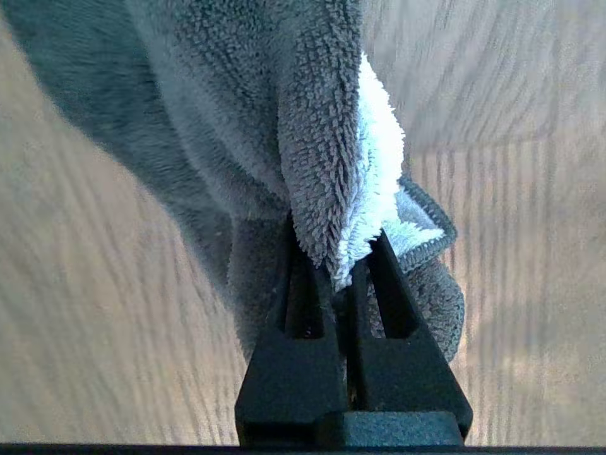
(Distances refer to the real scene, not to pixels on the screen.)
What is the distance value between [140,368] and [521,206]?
0.172 meters

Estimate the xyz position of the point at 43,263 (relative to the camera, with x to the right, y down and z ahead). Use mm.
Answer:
(-103, 15, 161)

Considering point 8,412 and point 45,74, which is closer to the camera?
point 45,74

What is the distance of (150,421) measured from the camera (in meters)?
0.190

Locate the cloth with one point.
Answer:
[295,146]

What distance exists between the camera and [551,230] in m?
0.161

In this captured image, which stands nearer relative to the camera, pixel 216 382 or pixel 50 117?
pixel 50 117

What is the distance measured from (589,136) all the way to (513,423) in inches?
5.30

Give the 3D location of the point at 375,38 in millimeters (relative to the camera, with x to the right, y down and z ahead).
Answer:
(24, -62, 136)

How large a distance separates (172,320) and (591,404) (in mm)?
196

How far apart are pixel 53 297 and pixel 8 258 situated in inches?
0.89

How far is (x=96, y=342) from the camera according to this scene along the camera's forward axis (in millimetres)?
174

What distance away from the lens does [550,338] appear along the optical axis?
0.179 meters

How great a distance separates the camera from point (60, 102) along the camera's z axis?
0.141 meters

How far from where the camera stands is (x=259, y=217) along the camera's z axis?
0.431ft

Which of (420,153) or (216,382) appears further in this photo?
(216,382)

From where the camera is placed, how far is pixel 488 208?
6.21 inches

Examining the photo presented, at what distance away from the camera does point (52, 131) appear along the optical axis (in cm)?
14.4
